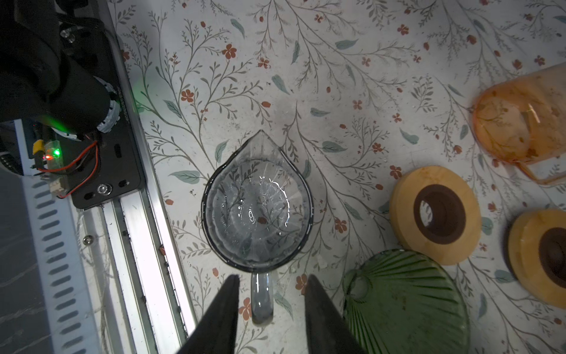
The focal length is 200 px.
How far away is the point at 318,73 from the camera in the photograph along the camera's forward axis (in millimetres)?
264

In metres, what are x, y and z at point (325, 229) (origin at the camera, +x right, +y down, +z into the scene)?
(0.060, 0.062, 0.230)

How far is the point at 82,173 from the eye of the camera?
0.694ft

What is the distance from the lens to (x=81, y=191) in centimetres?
20.9

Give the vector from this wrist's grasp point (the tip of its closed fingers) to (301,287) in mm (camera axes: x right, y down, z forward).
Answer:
(32, 67, 123)

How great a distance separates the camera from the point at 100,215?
0.697 feet

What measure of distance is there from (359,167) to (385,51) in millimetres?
165

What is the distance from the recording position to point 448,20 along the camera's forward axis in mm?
295

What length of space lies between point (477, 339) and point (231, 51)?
0.432m

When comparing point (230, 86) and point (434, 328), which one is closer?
point (434, 328)

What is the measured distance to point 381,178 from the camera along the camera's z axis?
0.246 m

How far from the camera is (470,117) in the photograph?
0.889 ft

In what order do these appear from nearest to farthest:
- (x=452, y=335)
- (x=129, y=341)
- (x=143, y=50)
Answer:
(x=452, y=335) < (x=129, y=341) < (x=143, y=50)

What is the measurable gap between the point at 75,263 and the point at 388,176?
358 mm

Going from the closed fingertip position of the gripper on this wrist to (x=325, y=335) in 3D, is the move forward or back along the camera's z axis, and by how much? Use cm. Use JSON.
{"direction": "back", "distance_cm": 3.3}

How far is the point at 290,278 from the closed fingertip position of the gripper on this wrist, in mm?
138

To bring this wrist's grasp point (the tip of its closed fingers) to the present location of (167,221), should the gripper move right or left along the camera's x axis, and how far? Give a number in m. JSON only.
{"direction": "left", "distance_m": 0.116}

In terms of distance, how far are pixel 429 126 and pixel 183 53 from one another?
1.094 feet

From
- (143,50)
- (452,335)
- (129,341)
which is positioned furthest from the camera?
(143,50)

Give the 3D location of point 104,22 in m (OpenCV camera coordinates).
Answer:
(-0.215, -0.180, 0.253)

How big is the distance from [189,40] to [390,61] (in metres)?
0.273

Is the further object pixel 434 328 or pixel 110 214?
pixel 110 214

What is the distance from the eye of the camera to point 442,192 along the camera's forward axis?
22.1cm

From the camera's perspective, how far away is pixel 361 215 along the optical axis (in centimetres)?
23.6

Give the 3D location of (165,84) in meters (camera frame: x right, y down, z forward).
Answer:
(-0.132, -0.102, 0.245)

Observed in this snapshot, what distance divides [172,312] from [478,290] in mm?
346

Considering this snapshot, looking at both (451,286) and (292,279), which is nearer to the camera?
(451,286)
